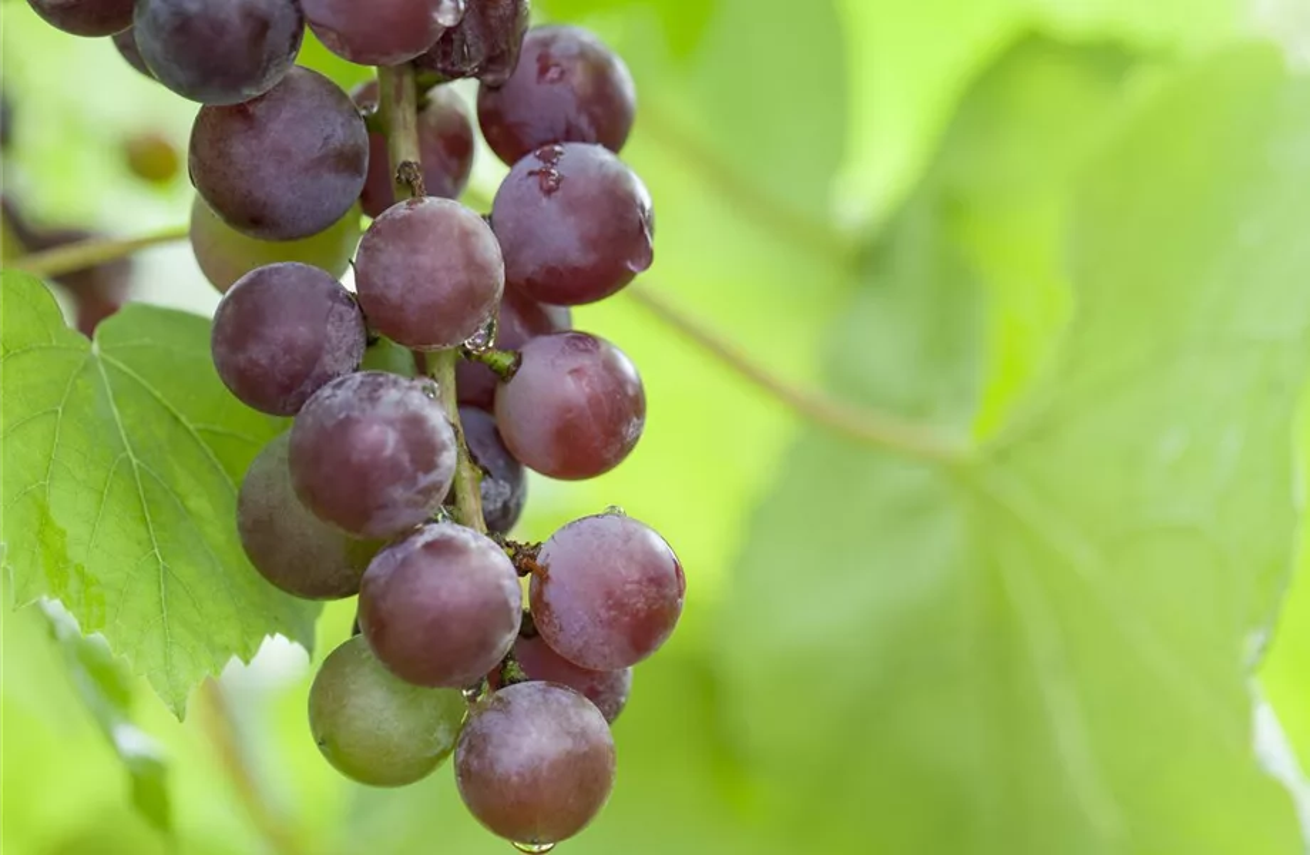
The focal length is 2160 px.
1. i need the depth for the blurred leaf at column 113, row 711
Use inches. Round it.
about 10 in
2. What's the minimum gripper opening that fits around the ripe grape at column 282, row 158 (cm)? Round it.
about 2 cm
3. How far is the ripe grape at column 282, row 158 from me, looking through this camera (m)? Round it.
about 0.21 m
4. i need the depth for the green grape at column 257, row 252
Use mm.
about 226 mm
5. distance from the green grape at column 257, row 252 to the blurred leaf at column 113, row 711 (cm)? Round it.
about 7 cm
